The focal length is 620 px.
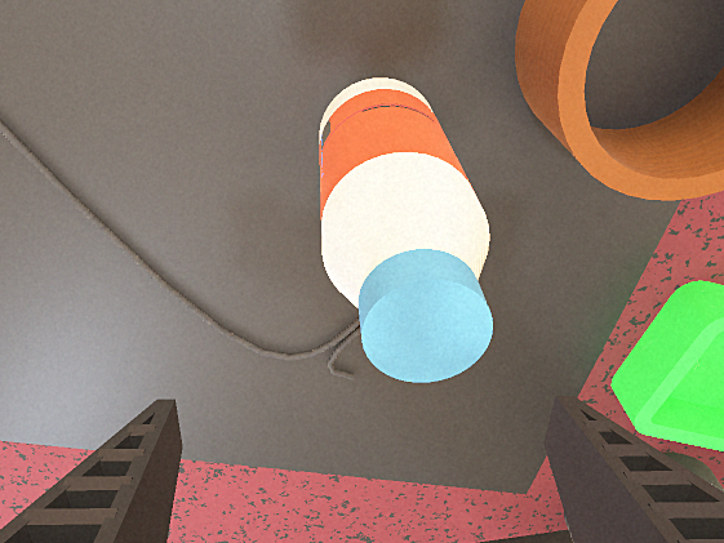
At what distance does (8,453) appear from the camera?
0.335 meters

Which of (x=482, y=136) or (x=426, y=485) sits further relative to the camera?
(x=426, y=485)

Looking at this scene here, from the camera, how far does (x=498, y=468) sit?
36.4 cm

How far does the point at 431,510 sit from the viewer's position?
0.382 meters

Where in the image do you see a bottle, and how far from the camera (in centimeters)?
(403, 232), 15.1 centimeters

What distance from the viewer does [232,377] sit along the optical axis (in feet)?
1.029

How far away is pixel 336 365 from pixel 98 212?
13.6 centimetres

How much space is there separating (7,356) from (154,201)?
0.121 meters

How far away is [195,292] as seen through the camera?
0.930ft

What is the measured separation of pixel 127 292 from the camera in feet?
0.922

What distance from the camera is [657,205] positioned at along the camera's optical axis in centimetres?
27.5

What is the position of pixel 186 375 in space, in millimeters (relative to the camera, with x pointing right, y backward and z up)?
(-90, -311, -54)

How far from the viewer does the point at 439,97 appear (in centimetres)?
24.2

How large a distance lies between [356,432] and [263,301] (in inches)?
3.97

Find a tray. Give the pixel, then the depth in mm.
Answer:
(722, 382), 333 mm

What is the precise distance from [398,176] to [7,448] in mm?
295

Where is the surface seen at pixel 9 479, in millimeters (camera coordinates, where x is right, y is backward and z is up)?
(-204, -346, -120)
